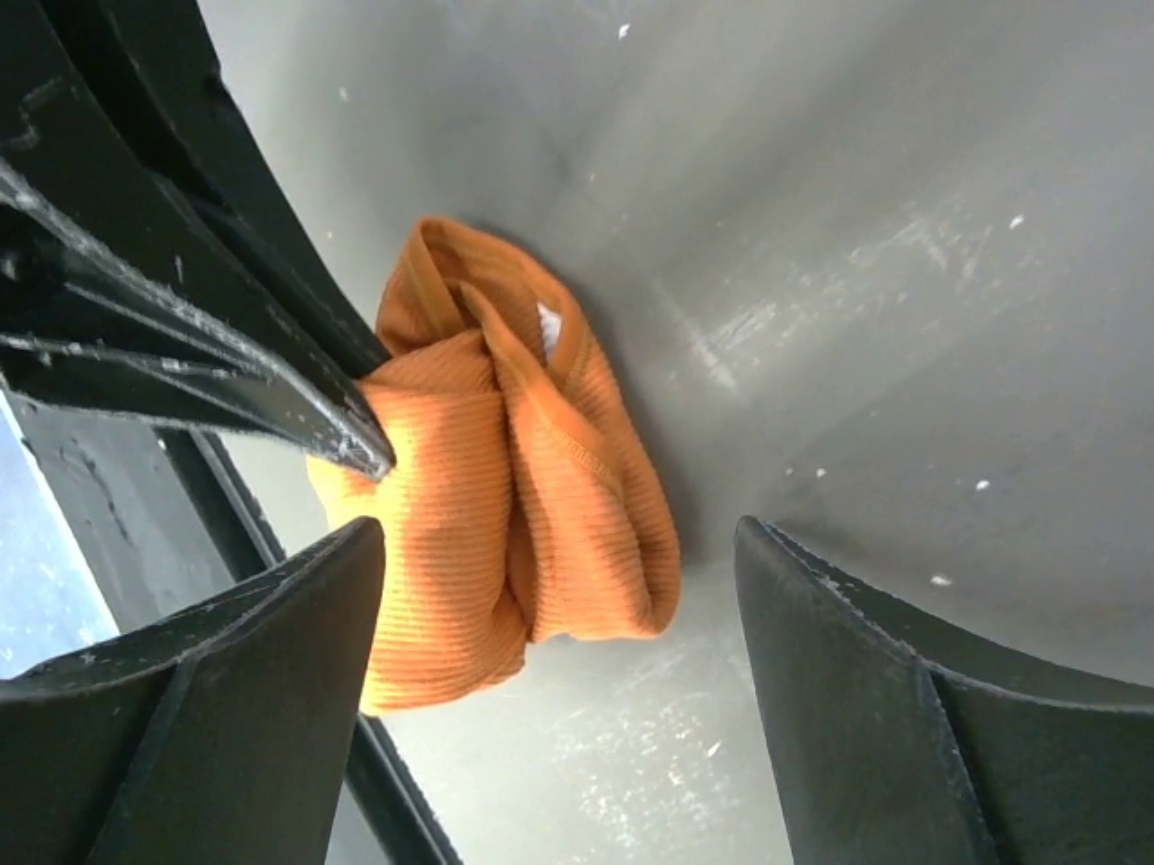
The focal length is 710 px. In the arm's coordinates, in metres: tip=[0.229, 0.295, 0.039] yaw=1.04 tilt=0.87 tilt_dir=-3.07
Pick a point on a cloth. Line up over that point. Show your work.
Cloth: pixel (523, 512)
Going straight down, the gripper lands at: (574, 526)
Gap right in the picture ≈ -0.019 m
Gap up in the picture ≈ -0.002 m
Picture right, in the arm's axes = (cos(yaw), sin(yaw)) = (cos(1.04), sin(1.04)) = (0.506, 0.862)
Picture up, in the arm's axes = (-sin(yaw), cos(yaw)) = (-0.862, 0.506)
Move = gap right · picture right + gap up · picture up = -0.019 · (0.506, 0.862) + (-0.002) · (-0.862, 0.506) = (-0.008, -0.017) m
Target = tip + move = (0.229, 0.295) + (-0.008, -0.017) = (0.221, 0.278) m
Length of the move = √((-0.008)² + (-0.017)²) = 0.019 m
Lined up before moving (within 0.02 m)? 0.019 < 0.02, so yes
